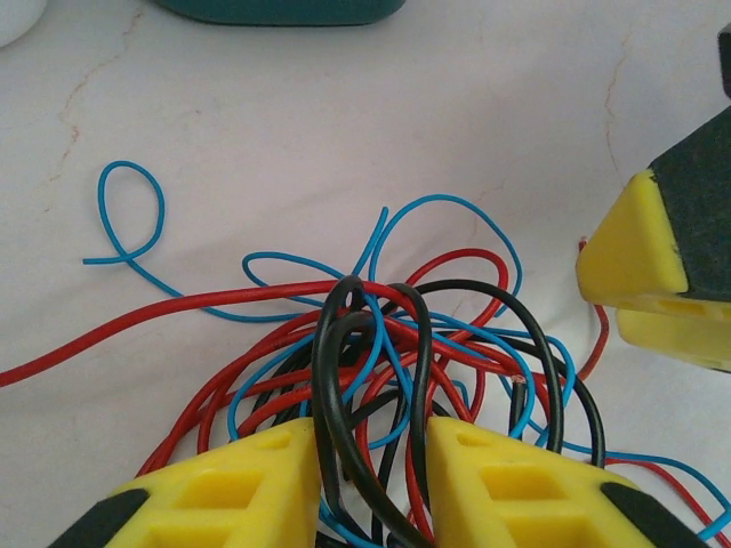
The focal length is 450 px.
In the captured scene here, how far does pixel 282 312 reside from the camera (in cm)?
16.0

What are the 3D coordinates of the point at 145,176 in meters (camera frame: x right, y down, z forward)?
(-0.079, -0.035, 0.160)

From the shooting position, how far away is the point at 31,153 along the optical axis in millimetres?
149

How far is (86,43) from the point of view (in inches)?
6.72

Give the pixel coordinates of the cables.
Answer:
(400, 343)

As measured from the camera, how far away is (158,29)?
18.5 cm

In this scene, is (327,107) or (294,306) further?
(327,107)

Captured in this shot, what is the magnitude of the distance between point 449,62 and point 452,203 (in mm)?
90

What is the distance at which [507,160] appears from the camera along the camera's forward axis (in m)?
0.229

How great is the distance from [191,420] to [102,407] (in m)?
0.026

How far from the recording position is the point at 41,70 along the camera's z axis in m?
0.161

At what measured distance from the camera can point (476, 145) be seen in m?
0.226

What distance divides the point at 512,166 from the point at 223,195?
0.473ft

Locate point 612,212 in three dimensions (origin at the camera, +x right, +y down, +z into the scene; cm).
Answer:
(6.7, -1.7, 12.2)

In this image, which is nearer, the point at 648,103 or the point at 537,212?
the point at 537,212

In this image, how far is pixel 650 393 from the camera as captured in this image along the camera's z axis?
206 mm

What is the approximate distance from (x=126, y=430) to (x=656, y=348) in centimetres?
18.8

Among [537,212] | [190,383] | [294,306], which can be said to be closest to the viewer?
[190,383]
